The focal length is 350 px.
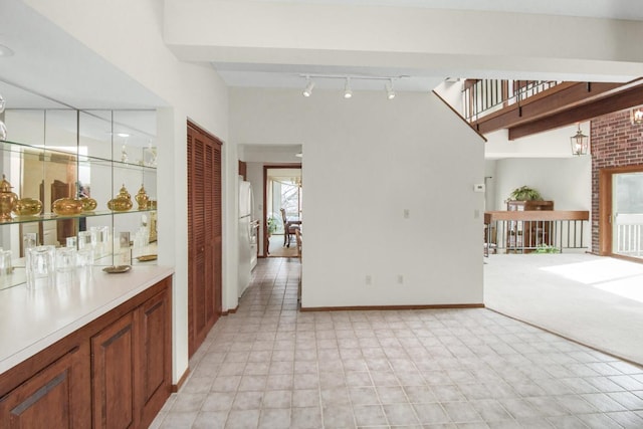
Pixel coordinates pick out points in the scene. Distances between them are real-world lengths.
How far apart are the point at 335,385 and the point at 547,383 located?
5.24 ft

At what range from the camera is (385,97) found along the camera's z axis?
169 inches

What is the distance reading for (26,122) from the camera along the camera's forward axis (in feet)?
7.55

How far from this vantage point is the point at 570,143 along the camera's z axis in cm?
798

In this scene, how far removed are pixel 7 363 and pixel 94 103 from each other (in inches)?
75.4

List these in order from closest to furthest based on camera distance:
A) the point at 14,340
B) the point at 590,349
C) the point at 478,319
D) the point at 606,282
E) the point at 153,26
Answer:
the point at 14,340 < the point at 153,26 < the point at 590,349 < the point at 478,319 < the point at 606,282

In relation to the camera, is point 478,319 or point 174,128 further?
point 478,319

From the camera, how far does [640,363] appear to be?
292 cm

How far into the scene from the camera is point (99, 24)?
1629 mm

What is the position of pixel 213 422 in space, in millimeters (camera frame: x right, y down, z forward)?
(-674, 1299, 2168)

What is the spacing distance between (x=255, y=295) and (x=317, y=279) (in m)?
1.15

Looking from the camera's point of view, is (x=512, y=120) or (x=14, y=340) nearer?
(x=14, y=340)

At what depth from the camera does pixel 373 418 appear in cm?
222

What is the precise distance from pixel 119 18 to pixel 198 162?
1.56 metres

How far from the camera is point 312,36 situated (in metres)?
2.34

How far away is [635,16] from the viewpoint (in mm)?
2480

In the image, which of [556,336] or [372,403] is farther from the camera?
[556,336]

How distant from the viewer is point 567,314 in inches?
160

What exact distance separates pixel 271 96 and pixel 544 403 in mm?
3919

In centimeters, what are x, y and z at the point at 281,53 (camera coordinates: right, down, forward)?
(-28, -112, 242)

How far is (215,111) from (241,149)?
1.14 meters

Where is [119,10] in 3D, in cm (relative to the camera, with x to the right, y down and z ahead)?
(-104, -105, 179)

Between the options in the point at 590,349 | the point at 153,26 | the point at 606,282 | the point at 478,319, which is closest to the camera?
the point at 153,26
